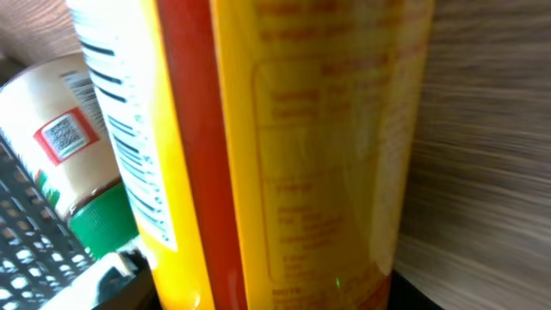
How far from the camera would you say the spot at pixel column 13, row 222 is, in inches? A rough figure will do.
The camera is 14 in from the spot at pixel column 13, row 222.

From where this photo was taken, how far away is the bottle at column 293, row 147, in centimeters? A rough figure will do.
4 cm, roughly.

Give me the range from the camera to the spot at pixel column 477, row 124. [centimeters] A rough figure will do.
The depth is 6 cm.

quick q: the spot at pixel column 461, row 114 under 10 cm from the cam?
Yes

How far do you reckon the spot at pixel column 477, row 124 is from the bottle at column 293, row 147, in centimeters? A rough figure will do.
Best guess: 5 cm.

